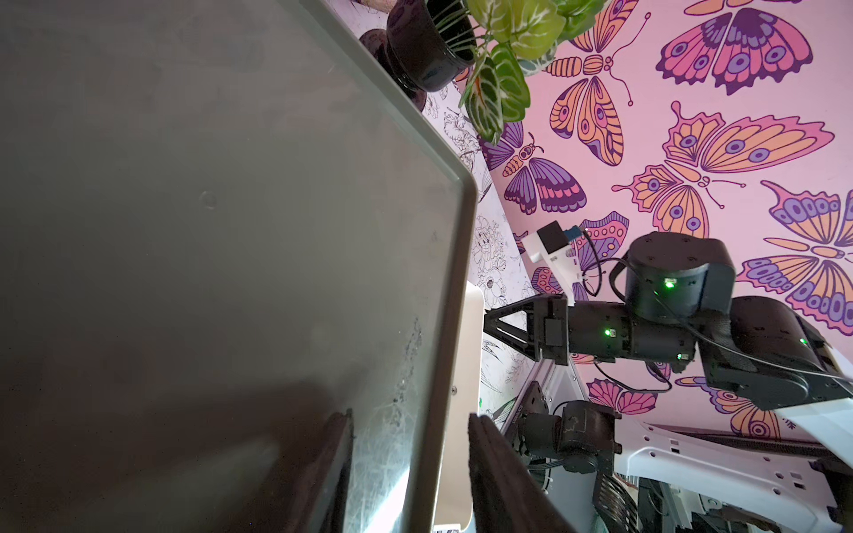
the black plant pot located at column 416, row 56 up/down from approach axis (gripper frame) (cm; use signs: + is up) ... 13
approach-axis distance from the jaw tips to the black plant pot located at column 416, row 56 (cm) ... 30
